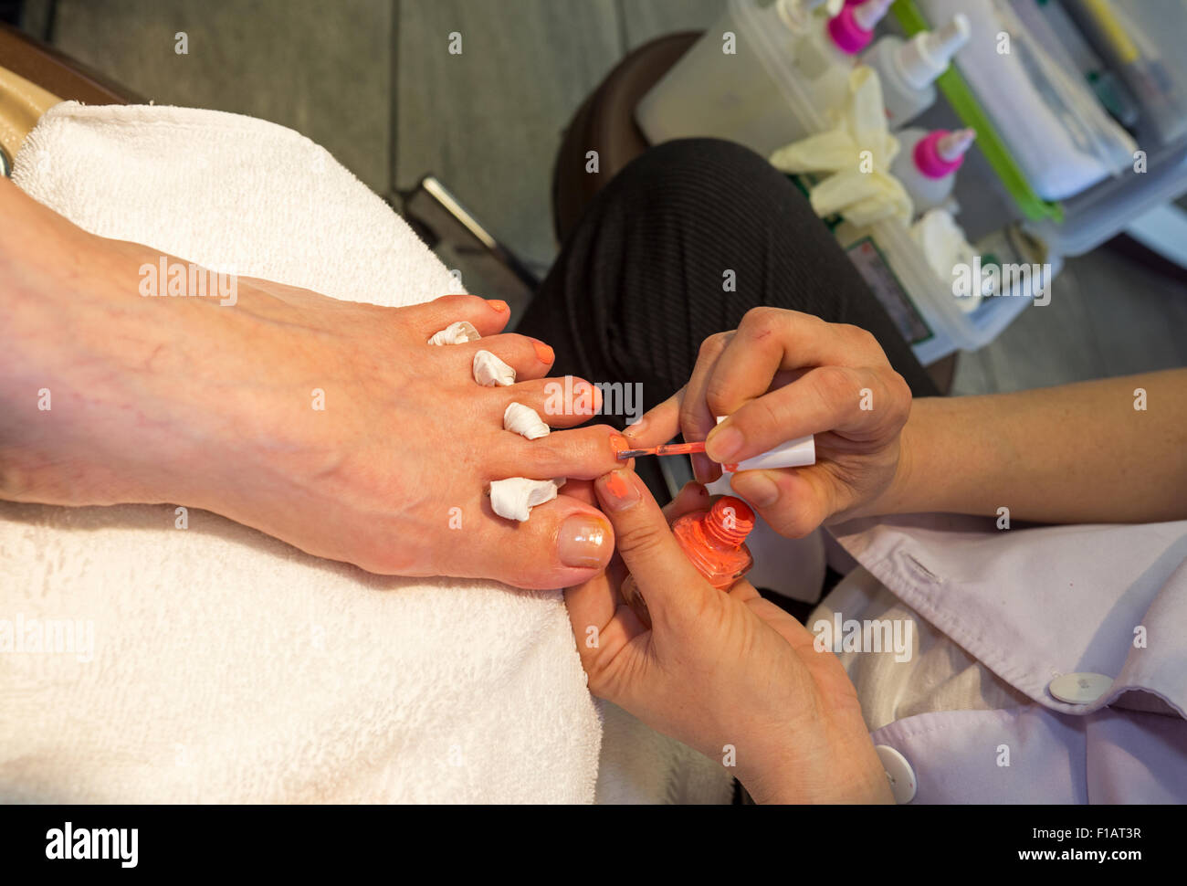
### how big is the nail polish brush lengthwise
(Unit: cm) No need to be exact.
6 cm

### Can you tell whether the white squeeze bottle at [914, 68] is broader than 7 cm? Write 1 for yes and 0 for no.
0

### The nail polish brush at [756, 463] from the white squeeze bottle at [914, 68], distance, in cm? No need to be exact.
31 cm

